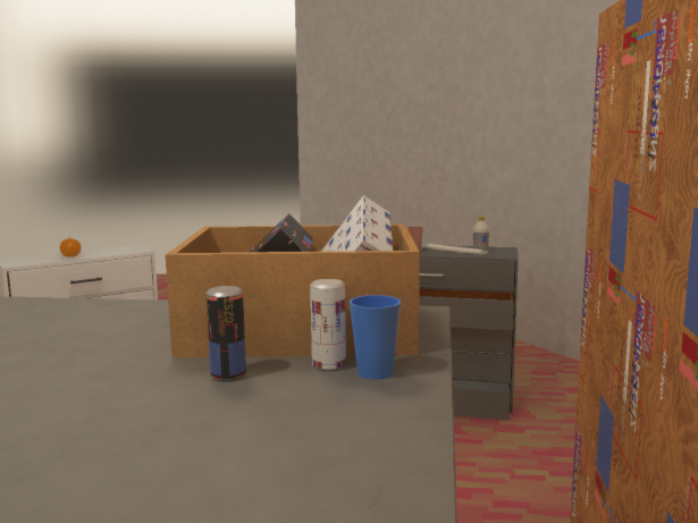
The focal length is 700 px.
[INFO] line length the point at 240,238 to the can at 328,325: 411 mm
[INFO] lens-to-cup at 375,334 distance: 1002 mm
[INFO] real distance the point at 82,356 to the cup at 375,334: 496 mm
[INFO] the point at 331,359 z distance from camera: 1053 mm
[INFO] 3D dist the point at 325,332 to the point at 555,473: 1854 mm
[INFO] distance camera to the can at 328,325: 1042 mm
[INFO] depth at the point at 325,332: 1044 mm
